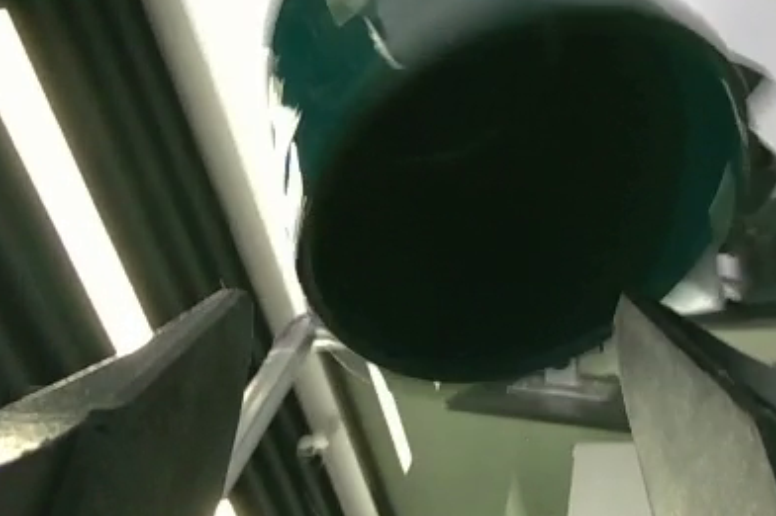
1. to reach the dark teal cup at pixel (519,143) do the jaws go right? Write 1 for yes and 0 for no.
1
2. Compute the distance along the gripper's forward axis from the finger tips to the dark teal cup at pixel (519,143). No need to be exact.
7 cm.
